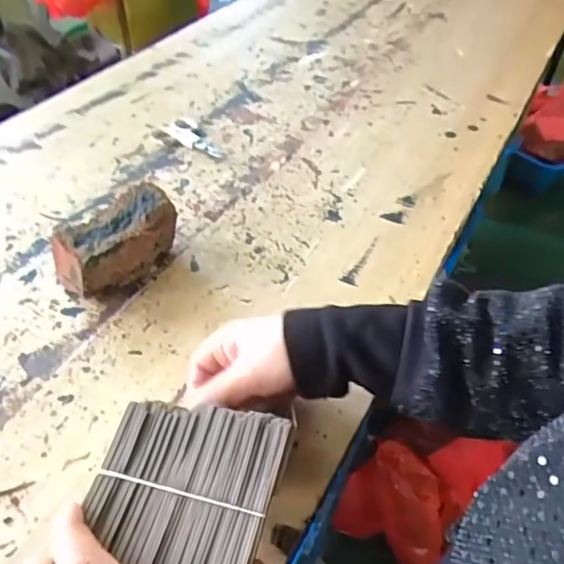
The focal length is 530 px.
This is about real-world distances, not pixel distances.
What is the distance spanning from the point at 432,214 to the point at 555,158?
1.428m

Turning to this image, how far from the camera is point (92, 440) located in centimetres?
38.8

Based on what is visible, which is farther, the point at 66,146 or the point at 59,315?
the point at 66,146

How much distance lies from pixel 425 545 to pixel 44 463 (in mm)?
868

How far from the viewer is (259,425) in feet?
0.979

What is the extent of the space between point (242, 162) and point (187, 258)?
176 mm

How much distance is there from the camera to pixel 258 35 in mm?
928

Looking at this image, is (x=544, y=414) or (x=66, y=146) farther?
(x=66, y=146)

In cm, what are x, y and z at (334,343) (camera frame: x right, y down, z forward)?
(3.3, 3.9, 33.8)

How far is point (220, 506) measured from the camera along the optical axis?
275 mm

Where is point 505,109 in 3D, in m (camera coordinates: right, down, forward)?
(0.300, -0.231, 0.714)

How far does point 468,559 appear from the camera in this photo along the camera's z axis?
185 millimetres

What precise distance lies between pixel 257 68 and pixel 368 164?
1.005ft

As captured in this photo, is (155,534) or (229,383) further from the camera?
(229,383)

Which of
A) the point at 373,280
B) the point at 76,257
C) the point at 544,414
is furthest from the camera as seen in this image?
the point at 373,280

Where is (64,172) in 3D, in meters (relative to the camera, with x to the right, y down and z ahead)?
(-0.255, -0.128, 0.623)

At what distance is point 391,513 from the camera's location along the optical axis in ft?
3.425

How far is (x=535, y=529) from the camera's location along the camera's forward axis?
161 millimetres

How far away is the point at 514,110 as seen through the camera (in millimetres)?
709

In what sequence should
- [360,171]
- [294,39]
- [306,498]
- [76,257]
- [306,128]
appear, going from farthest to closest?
[294,39] → [306,128] → [360,171] → [76,257] → [306,498]

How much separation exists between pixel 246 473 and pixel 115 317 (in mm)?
237

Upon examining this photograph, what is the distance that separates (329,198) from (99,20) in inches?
72.53

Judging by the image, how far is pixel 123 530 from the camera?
27.2 cm
